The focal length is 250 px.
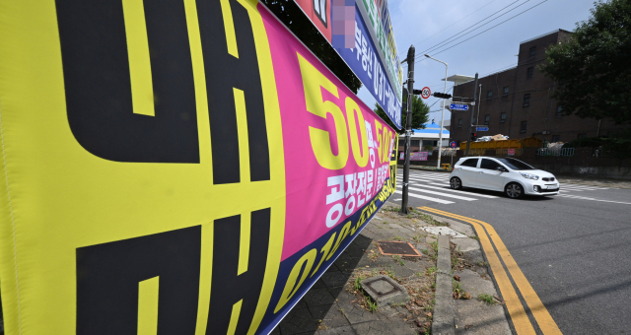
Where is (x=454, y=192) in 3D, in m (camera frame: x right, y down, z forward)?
(5.25, 0.95, 9.59)

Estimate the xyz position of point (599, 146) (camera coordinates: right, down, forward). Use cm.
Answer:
(1822, -136, 1620)

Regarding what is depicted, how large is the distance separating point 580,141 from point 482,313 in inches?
939

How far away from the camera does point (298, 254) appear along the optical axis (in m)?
1.26

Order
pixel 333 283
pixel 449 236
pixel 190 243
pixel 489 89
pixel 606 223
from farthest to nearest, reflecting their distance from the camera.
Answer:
pixel 489 89
pixel 606 223
pixel 449 236
pixel 333 283
pixel 190 243

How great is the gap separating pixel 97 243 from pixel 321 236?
1118 millimetres

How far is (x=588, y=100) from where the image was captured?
55.8ft

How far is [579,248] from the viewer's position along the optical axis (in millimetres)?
3990

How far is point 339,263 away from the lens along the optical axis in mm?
3242

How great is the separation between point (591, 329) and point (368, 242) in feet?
7.89

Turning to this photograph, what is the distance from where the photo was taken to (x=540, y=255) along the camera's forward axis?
3773mm

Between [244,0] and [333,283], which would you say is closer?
[244,0]

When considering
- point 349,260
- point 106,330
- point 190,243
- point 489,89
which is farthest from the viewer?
point 489,89

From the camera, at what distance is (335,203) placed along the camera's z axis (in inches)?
66.1

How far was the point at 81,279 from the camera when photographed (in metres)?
0.51

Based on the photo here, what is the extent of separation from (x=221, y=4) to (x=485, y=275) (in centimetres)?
387

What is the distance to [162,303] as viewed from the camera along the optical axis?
67 cm

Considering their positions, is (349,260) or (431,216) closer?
(349,260)

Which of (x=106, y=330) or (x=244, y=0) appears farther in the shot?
(x=244, y=0)

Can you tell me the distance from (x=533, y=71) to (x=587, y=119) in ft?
24.2

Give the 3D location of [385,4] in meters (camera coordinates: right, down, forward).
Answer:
(0.96, -2.22, 3.45)

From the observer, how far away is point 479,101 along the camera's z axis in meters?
31.9

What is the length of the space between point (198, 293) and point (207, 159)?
40 centimetres
